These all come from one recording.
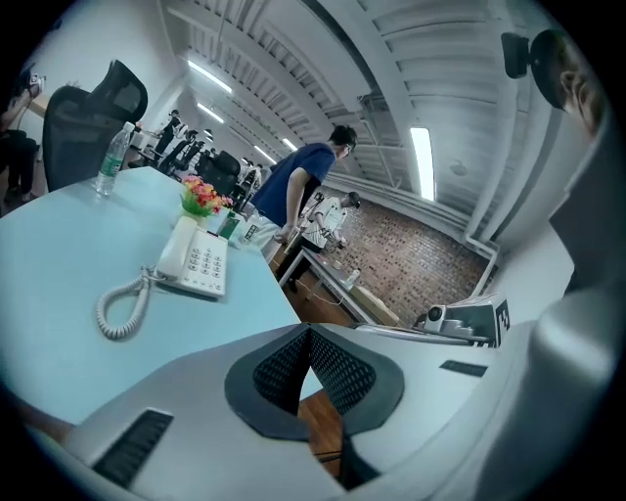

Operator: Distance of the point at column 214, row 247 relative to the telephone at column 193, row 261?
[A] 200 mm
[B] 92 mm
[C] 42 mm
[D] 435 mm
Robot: [B]
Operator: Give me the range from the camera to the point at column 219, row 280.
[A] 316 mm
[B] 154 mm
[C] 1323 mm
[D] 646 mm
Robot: [A]
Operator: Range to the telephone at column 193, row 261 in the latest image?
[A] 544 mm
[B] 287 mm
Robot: [B]
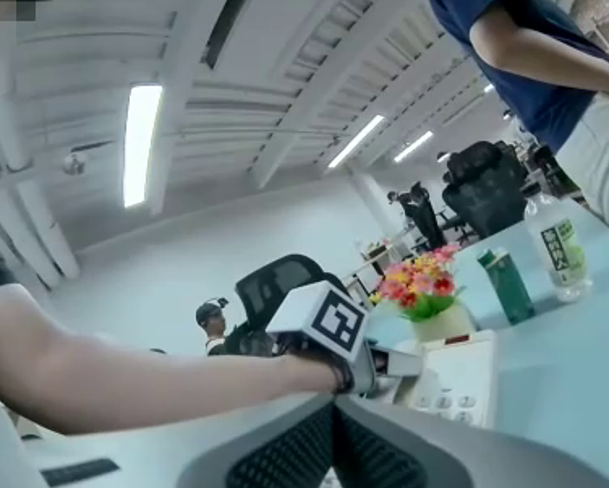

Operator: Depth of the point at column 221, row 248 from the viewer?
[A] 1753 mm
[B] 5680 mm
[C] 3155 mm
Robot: [C]
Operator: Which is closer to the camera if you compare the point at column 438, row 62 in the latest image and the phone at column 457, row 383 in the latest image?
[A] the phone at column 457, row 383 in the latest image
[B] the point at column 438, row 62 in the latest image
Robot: [A]
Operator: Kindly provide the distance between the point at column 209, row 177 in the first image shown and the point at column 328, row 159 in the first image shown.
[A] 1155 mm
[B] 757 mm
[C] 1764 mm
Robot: [A]
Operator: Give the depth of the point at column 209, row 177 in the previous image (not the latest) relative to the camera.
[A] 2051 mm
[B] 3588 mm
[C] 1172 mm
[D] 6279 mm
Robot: [C]
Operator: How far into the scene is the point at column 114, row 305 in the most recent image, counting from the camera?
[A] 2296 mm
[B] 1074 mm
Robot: [A]
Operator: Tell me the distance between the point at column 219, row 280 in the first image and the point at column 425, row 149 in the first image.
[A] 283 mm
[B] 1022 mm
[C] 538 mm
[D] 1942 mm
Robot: [D]
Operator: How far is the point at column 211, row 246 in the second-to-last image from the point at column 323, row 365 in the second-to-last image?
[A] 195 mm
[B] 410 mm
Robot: [B]
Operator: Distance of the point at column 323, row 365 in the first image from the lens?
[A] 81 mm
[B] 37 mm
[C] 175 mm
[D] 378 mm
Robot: [A]
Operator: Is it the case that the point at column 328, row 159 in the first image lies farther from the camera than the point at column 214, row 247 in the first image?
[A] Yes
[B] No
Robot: [A]
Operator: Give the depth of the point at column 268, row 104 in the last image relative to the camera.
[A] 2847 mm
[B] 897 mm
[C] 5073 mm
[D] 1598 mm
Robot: [A]
